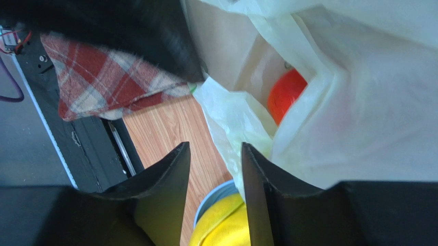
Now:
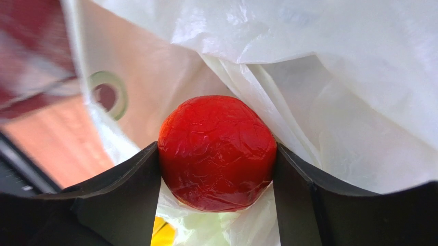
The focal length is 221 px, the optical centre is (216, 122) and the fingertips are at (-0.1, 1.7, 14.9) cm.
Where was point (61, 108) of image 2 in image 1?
[166, 109]
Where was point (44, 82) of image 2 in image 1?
[167, 84]
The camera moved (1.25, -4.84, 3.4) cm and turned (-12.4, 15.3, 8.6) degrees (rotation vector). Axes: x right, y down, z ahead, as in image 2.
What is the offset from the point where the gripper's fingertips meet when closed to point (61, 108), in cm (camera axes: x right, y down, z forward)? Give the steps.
In image 1: (166, 109)
Lens distortion: small
Without the rotation = (166, 109) rotated by (12.4, -15.3, -8.6) degrees = (89, 69)
Parallax in y = 69 - 108 = -39 px
Pixels from centre = 69 - 122 = -53 px
Depth = (focal length * move down - pixels from centre * move ahead) / parallax = (221 * (-4.84) - (-53) * 3.4) / (-39) = (-1069.64 - (-180.2)) / (-39) = -889.44 / (-39) = 22.8 cm
Right of the camera = (x - centre x) * depth / focal length = (61 - 216) * 22.8 / 221 = -16.0 cm
Down from the camera = (y - centre y) * depth / focal length = (108 - 122) * 22.8 / 221 = -1.4 cm
Offset = (right, down, depth) - fingertips = (-16.0, -1.4, 22.8) - (-0.1, 1.7, 14.9) = (-15.9, -3.1, 7.9) cm
Is that point where the fingertips would close? no
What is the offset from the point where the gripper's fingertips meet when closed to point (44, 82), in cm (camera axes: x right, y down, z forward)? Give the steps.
In image 1: (167, 84)
Lens distortion: small
Without the rotation = (167, 84) rotated by (12.4, -15.3, -8.6) degrees = (83, 39)
Parallax in y = 39 - 82 = -43 px
Pixels from centre = 39 - 122 = -83 px
Depth = (focal length * move down - pixels from centre * move ahead) / parallax = (221 * (-4.84) - (-83) * 3.4) / (-43) = (-1069.64 - (-282.2)) / (-43) = -787.44 / (-43) = 18.3 cm
Right of the camera ~ -14.4 cm
Down from the camera ~ -3.3 cm
Offset = (right, down, depth) - fingertips = (-14.4, -3.3, 18.3) - (-0.1, 1.7, 14.9) = (-14.3, -5.0, 3.4) cm
Is that point where the fingertips would close? no
